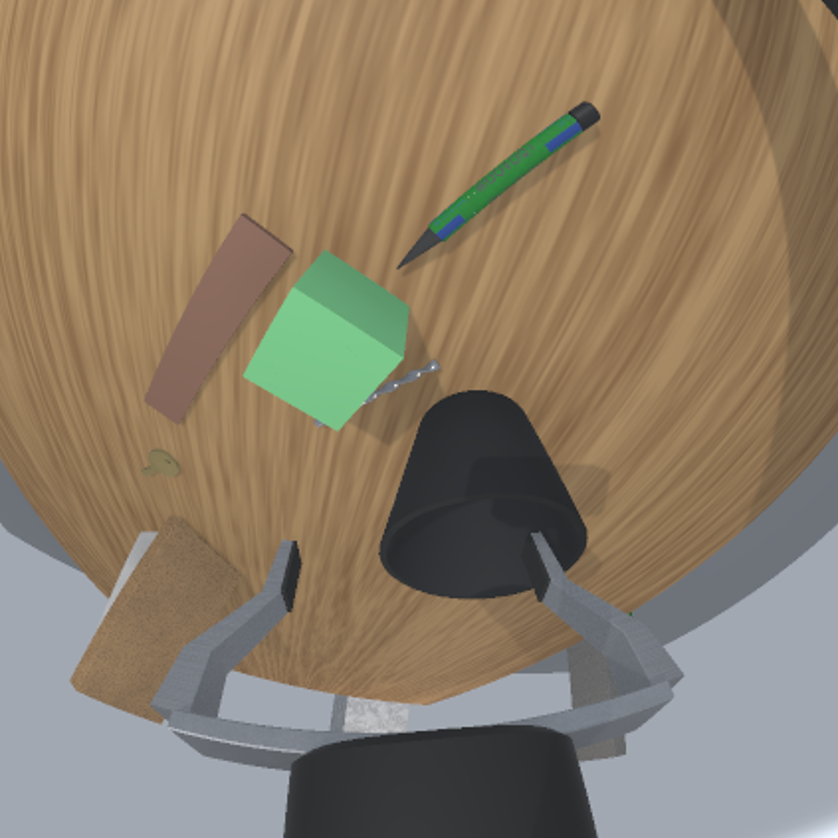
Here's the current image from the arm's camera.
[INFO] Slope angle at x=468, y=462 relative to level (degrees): 80°
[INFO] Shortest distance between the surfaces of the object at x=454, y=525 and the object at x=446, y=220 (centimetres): 6.9 centimeters
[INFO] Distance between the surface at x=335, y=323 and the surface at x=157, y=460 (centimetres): 20.6 centimeters
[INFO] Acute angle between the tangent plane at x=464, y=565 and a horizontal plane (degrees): 79°
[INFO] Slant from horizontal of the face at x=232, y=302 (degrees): 0°
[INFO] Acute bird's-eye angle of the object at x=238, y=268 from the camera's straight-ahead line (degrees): 43°
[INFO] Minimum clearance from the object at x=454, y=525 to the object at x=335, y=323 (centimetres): 3.5 centimeters
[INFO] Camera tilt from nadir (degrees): 40°
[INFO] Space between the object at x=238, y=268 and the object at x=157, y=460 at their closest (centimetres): 3.9 centimeters
